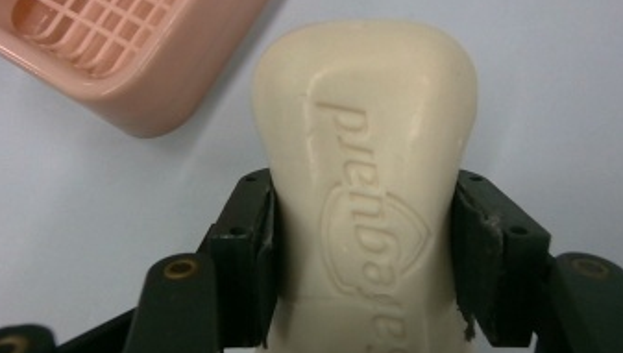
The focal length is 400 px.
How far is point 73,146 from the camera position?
0.541ft

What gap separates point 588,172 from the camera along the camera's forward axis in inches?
5.24

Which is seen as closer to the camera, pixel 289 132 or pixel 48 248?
pixel 289 132

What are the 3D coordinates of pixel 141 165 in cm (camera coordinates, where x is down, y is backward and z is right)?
(-0.4, -15.9, -6.6)

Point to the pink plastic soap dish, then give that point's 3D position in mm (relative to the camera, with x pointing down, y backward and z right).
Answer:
[148,85], at (-30, -135, -54)

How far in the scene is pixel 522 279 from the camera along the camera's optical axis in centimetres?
6.9

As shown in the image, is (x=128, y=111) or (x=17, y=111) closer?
(x=128, y=111)

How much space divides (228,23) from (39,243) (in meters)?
0.111

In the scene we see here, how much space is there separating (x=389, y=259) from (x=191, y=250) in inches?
3.60

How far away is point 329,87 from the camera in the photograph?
0.081m

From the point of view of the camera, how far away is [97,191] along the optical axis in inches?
6.27

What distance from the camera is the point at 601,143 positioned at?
0.441 ft

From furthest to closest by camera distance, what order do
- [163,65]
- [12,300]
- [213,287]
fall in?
[12,300] → [163,65] → [213,287]

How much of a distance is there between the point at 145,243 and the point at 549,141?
151 mm

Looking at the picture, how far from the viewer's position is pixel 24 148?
16.8cm

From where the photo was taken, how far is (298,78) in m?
0.082

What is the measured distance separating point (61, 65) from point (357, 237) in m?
0.124

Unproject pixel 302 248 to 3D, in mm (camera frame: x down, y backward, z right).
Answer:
(15, -84, -2)
